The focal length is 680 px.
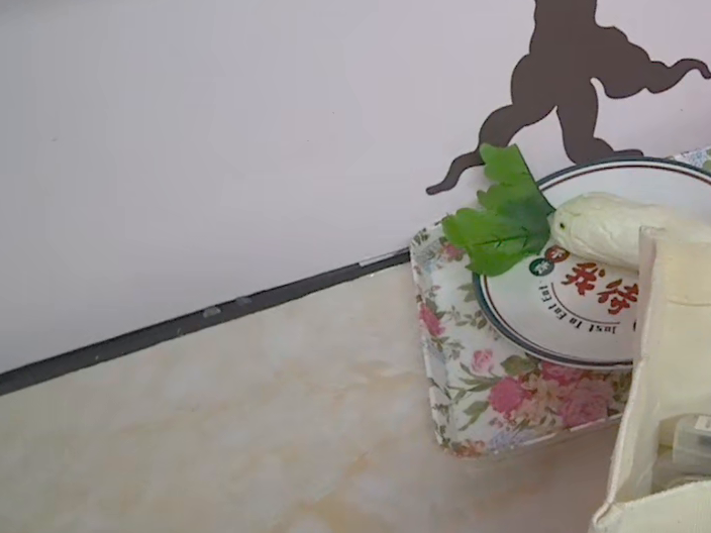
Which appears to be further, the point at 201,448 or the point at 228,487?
the point at 201,448

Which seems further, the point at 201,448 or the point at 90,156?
the point at 90,156

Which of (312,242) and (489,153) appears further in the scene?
(312,242)

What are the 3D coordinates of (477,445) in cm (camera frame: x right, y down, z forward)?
(7.3, 9.9, 38.9)

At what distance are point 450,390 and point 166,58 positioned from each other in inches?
10.72

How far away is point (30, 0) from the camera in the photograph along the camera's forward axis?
0.474m

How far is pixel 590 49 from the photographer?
50.6cm

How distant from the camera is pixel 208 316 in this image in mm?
585

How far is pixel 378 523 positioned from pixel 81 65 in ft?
1.069

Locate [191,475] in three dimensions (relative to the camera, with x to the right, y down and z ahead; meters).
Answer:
(-0.093, 0.121, 0.453)

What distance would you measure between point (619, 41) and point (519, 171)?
5.02 inches

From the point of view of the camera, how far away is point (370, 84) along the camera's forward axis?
51.1cm

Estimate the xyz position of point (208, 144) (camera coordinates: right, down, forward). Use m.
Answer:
(-0.093, -0.078, 0.528)

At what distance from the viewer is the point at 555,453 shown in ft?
1.207

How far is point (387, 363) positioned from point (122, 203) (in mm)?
221

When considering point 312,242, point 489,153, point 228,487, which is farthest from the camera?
point 312,242

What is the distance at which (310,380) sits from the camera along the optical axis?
47.7 centimetres

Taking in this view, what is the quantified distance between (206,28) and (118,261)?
182 millimetres

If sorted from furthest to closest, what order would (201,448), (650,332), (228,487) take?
(201,448), (228,487), (650,332)

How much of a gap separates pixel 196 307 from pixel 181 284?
23 millimetres

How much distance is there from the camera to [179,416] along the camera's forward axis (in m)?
0.493

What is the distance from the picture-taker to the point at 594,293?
43.0 cm

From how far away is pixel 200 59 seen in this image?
1.629 ft
